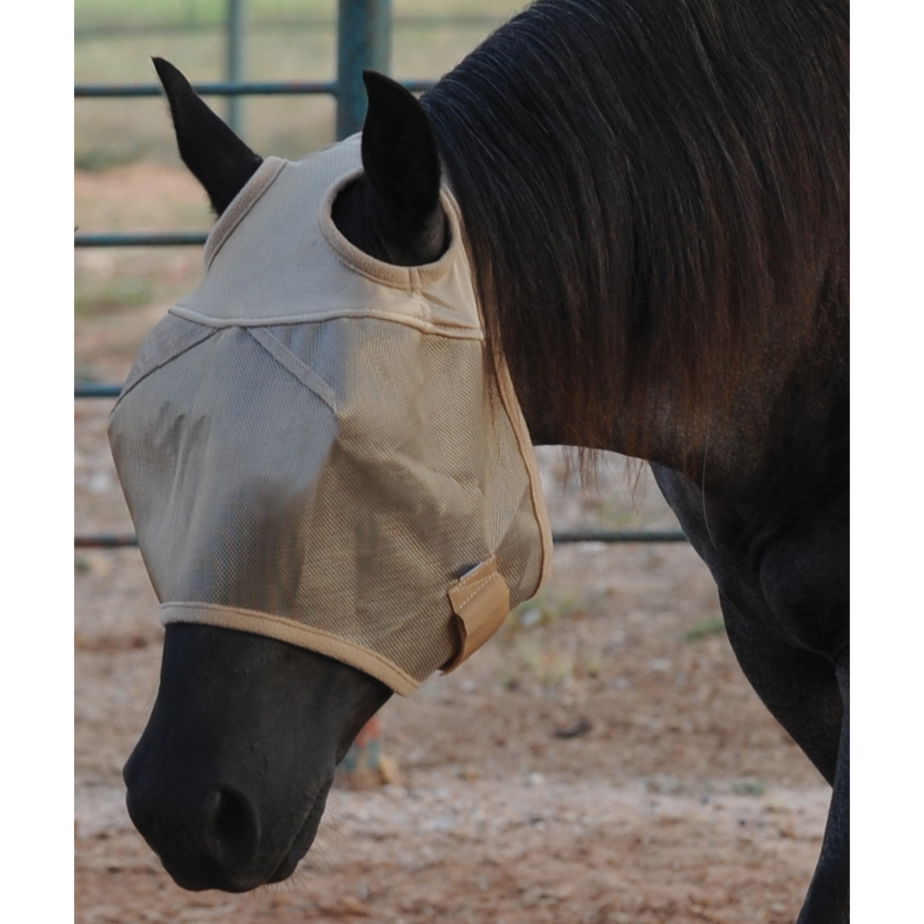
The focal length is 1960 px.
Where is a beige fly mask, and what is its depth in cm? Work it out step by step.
Location: (332, 443)
Endpoints: (239, 193), (420, 683)
Size in the image = √((420 − 239)² + (683 − 193)²) = 522 px
Real size ≈ 39.6 cm
Depth = focal length × real size / size in the image = 1960 × 39.6 / 522 = 148.7 cm
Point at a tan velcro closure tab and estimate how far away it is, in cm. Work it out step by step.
Location: (477, 608)
Endpoints: (453, 669), (494, 556)
Size in the image = √((494 − 453)² + (669 − 556)²) = 120 px
Real size ≈ 9.5 cm
Depth = focal length × real size / size in the image = 1960 × 9.5 / 120 = 155.2 cm
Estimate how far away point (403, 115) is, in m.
1.45
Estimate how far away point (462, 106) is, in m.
1.61
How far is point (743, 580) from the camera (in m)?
1.87
